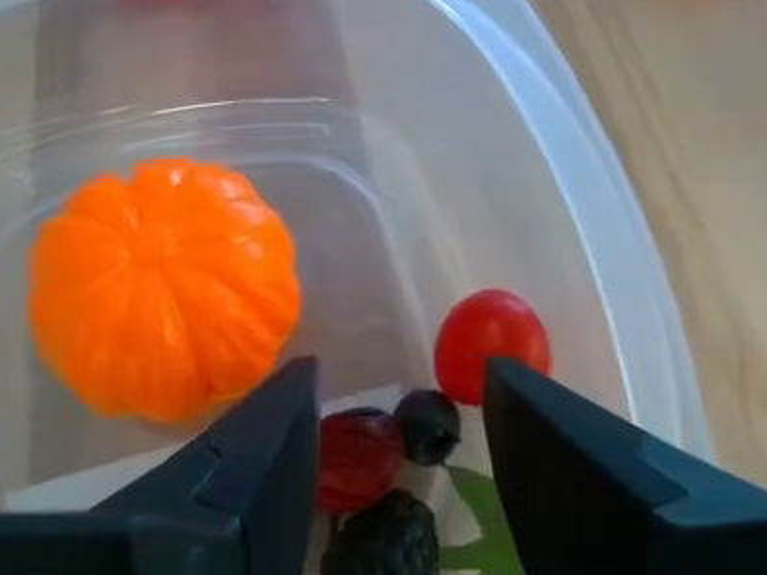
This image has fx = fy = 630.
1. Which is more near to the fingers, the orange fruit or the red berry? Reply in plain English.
It's the red berry that's closer.
